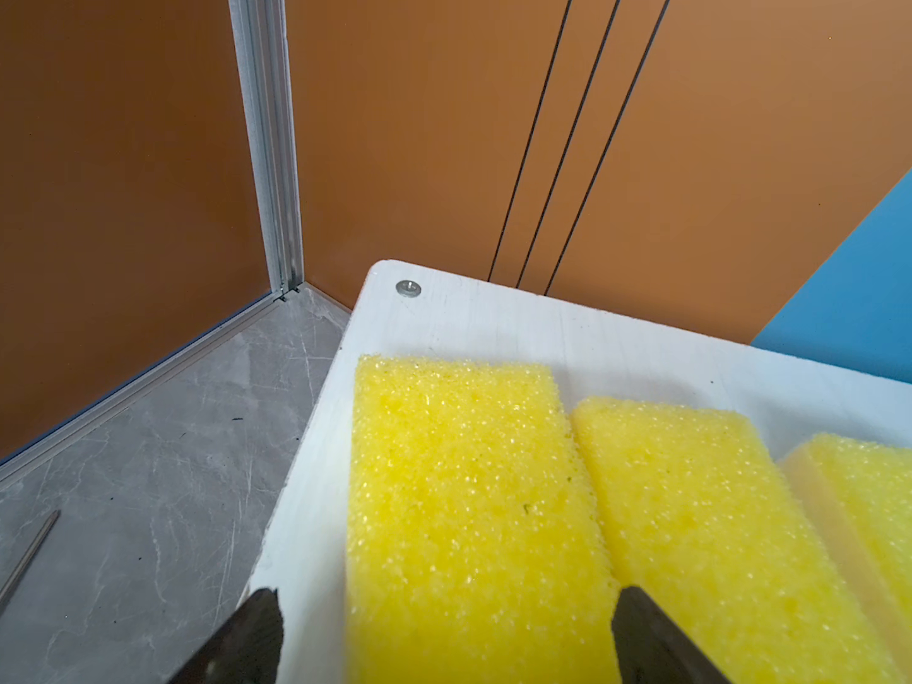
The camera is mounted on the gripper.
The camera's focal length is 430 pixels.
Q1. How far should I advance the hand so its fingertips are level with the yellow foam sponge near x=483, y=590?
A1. 0.2 in

